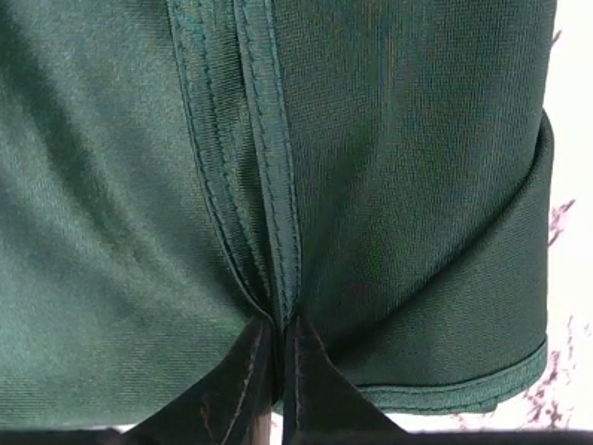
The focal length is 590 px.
In this image, the depth of point (157, 103) is roughly 12.9 cm.
In this image, the depth of point (432, 75) is roughly 12.3 cm.
In this image, the depth of point (514, 423) is roughly 16.7 cm.
